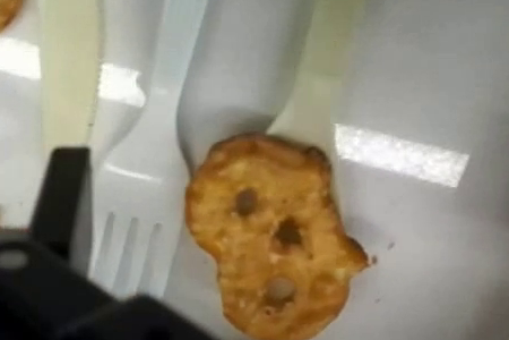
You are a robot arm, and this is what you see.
Edge to edge, the cookie at pixel <262, 217> spans 0.036 m.
The estimated depth of the cookie at pixel <262, 217> from the camera is 0.226 m.
